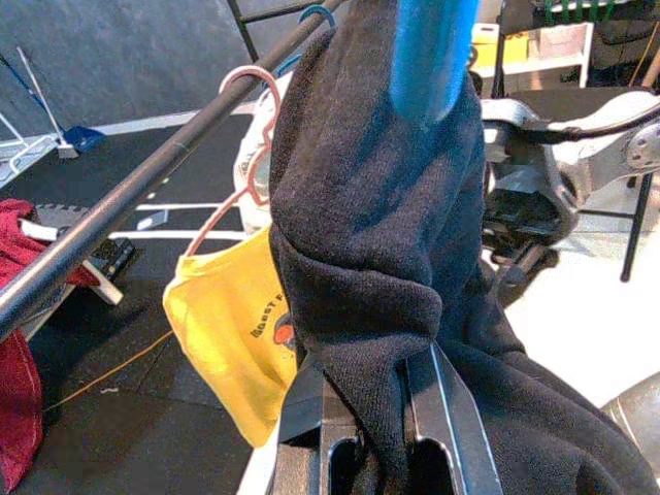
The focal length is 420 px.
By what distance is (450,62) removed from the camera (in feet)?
0.210

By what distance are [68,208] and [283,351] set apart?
100.3 cm

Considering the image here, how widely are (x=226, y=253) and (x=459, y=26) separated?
0.437 meters

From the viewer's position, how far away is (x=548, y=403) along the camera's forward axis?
109mm

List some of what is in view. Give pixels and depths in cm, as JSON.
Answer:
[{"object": "black fabric", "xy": [377, 309], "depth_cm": 6.8}]

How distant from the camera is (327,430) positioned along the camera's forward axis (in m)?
0.063

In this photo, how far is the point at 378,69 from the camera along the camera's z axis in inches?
2.71

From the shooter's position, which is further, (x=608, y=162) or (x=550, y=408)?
(x=608, y=162)

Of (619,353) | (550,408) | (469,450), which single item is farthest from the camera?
(619,353)

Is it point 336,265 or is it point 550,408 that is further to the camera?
point 550,408

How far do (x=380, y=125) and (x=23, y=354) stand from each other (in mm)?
1201

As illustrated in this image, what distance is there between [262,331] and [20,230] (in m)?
0.907

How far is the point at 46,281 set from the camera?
227 mm

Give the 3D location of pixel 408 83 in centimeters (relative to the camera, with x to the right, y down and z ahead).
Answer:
(1.3, -2.6, 6.7)

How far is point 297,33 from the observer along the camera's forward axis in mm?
504

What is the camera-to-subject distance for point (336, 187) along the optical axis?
6.9cm

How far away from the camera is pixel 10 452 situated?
0.945 meters

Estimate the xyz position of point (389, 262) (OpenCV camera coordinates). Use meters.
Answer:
(0.009, 0.003, 0.067)
